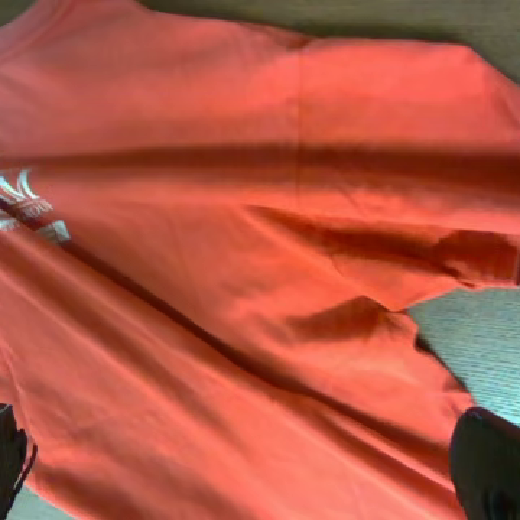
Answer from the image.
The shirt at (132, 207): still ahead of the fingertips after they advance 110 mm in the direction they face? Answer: Yes.
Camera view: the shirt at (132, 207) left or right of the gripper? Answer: left
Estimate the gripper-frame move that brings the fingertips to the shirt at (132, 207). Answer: 73 mm to the left, 31 mm down, 237 mm forward.
